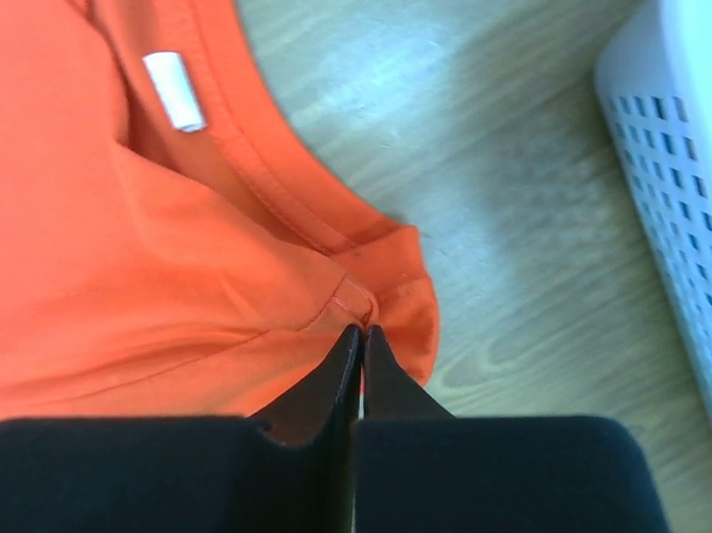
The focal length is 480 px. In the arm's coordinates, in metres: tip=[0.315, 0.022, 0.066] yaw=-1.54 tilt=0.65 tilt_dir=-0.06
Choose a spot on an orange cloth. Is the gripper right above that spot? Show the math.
Orange cloth: at (179, 273)
Spot straight below the gripper: (359, 300)
Gap right in the picture ~ -0.070 m
Gap up in the picture ~ 0.013 m
Picture right, in the arm's axes = (cos(yaw), sin(yaw)) = (cos(-1.54), sin(-1.54)) = (0.031, -1.000)
Picture up, in the arm's axes = (-sin(yaw), cos(yaw)) = (1.000, 0.031)
Move = gap right * picture right + gap up * picture up = -0.070 * (0.031, -1.000) + 0.013 * (1.000, 0.031) = (0.011, 0.070) m
Target = tip + move = (0.315, 0.022) + (0.011, 0.070) = (0.326, 0.092) m
Length of the move = sqrt(0.011**2 + 0.070**2) = 0.071 m
Lined up (within 0.02 m)? 0.071 >= 0.02, so no
